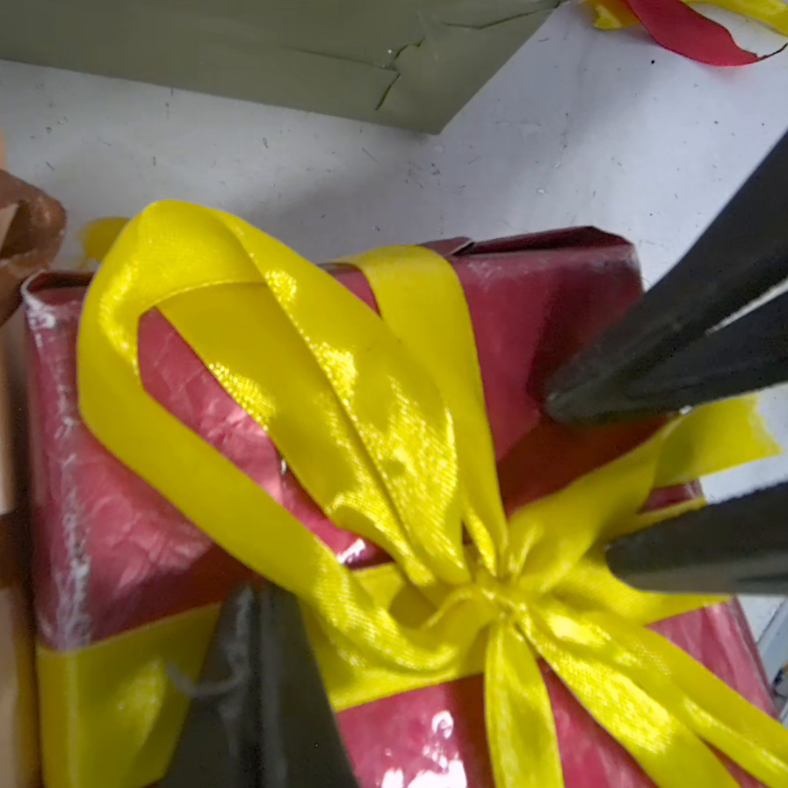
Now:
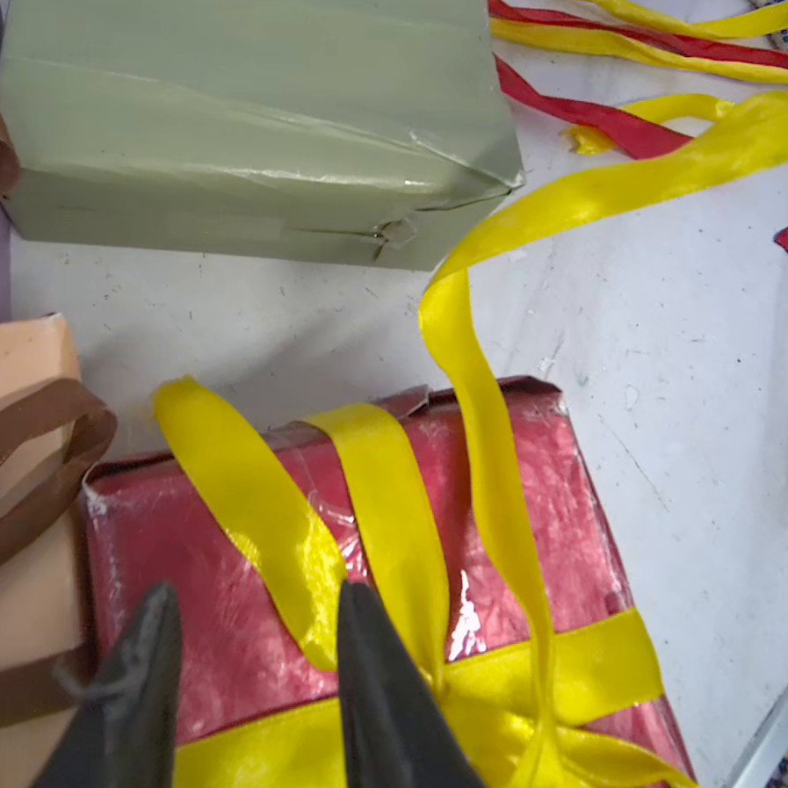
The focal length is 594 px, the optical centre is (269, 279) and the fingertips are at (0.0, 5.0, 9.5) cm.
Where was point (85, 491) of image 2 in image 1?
[26, 300]
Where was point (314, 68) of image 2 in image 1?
out of view
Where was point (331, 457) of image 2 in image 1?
[362, 290]
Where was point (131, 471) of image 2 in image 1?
[90, 285]
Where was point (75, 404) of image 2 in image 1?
[8, 194]
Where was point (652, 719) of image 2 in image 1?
[723, 622]
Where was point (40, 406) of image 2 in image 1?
out of view
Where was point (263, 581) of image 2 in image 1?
[268, 434]
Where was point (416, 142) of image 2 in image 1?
out of view
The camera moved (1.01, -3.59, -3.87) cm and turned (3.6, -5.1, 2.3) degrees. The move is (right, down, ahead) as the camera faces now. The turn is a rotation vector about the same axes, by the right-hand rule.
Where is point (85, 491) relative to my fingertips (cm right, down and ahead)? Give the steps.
Match in image 1: (26, 300)
Lens distortion: small, but non-square pixels can throw off triangulation
Estimated depth ≈ 14.2 cm
Right of the camera ≈ -4.4 cm
Down from the camera ≈ 4.7 cm
From the fingertips = (right, down, depth) − fingertips = (-4.4, 4.7, 14.2) − (0.0, 5.0, 9.5) = (-4.4, -0.3, 4.7) cm
If I closed now, would that point be between the fingertips? no
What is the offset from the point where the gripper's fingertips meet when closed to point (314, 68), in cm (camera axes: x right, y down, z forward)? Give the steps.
Match in image 1: out of view, so can't triangulate
Estimated depth ≈ 20.0 cm
Right of the camera ≈ 1.5 cm
Down from the camera ≈ -6.7 cm
From the fingertips = (right, down, depth) − fingertips = (1.5, -6.7, 20.0) − (0.0, 5.0, 9.5) = (1.5, -11.7, 10.5) cm
If I closed now, would that point be between the fingertips? no
